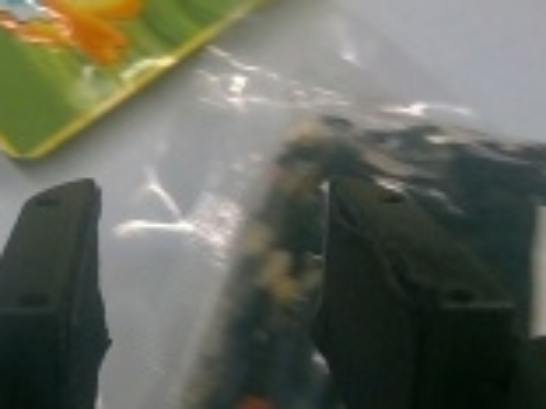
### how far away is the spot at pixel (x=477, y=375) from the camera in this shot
7.7 centimetres

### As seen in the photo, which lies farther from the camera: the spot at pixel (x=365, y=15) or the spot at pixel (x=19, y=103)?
The spot at pixel (x=365, y=15)

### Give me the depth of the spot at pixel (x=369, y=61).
22.2 centimetres

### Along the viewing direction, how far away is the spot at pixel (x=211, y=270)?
17.6 centimetres

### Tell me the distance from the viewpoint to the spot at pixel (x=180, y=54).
19.8 centimetres

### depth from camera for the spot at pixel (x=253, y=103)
20.7 centimetres

